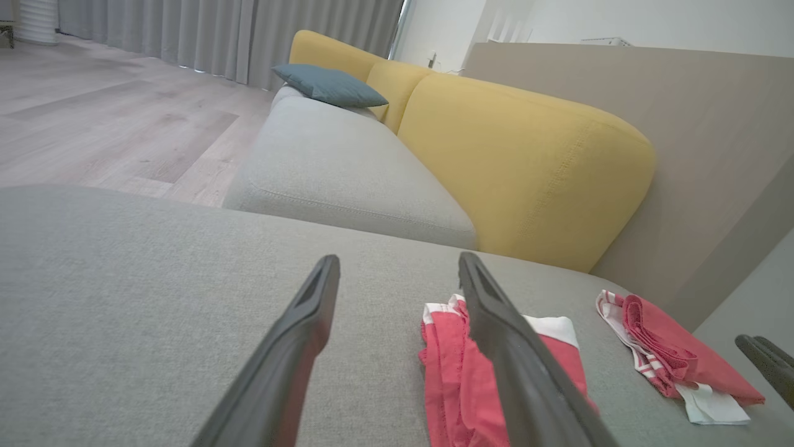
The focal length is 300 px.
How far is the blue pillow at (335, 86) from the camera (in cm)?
163.5
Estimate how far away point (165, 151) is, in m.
1.264
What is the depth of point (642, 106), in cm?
78.3
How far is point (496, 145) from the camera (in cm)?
81.2
